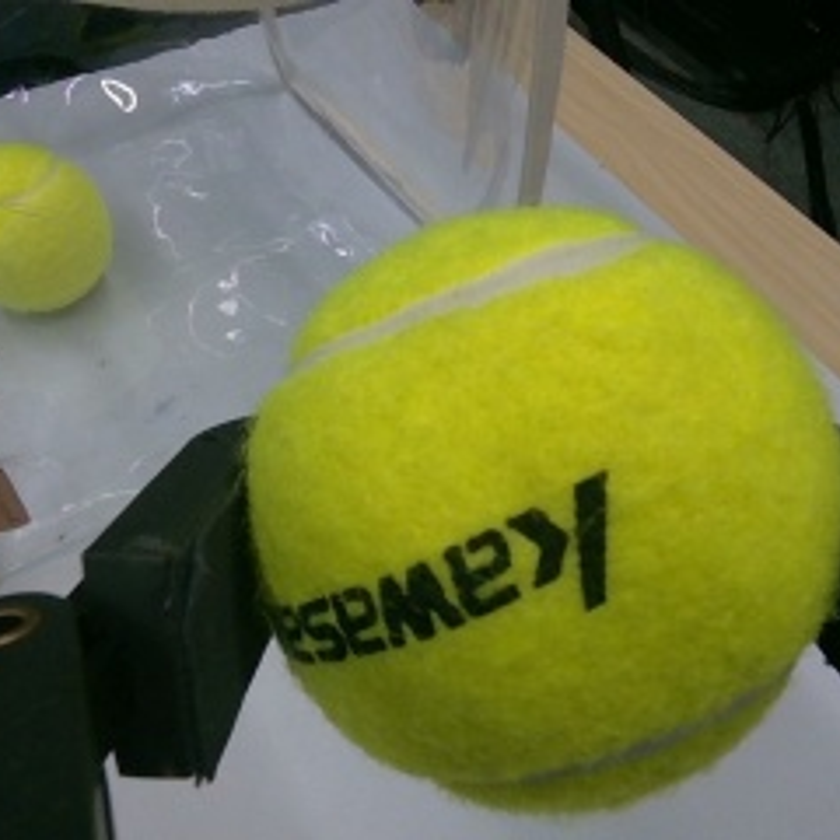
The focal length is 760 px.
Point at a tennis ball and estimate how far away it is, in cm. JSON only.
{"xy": [551, 453], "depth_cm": 6.4}
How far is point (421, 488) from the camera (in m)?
0.07
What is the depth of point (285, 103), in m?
0.42
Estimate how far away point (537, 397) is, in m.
0.06
